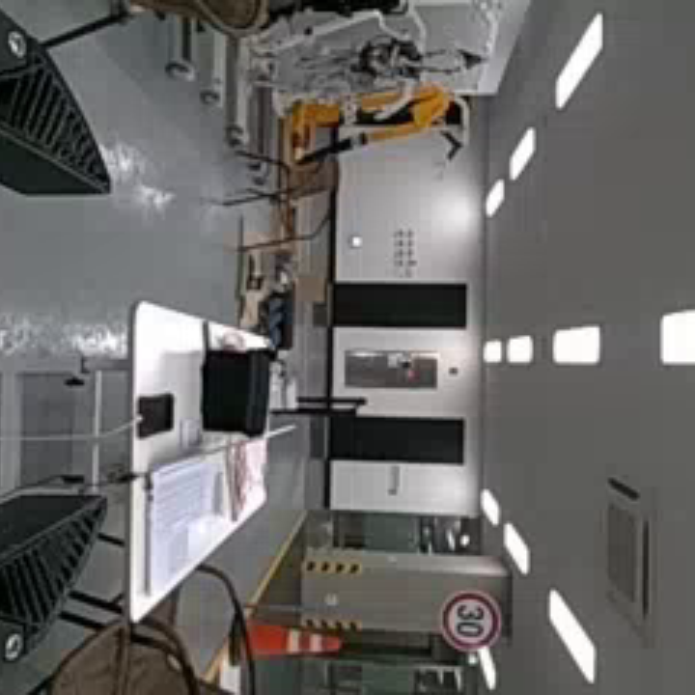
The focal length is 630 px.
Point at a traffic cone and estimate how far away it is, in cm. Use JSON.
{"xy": [279, 644], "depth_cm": 467.7}
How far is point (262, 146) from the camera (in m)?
5.18
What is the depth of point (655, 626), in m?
3.55
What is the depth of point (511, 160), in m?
7.69
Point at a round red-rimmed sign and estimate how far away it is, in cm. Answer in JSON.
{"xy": [470, 609], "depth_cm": 485.2}
